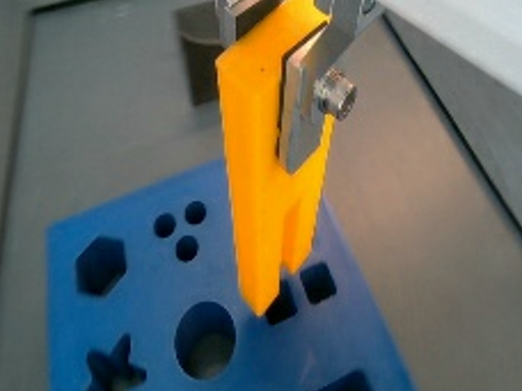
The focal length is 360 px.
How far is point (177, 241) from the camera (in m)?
0.290
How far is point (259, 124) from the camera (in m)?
0.125
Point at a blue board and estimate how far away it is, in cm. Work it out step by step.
Position in the image: (319, 382)
Opposite edges: (49, 325), (383, 325)
Span in the image = 383 - 49 = 334 px
True span ≈ 24.2 cm
Depth = focal length · true span / span in the image = 360 · 24.2 / 334 = 26.1 cm
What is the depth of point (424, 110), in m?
0.418
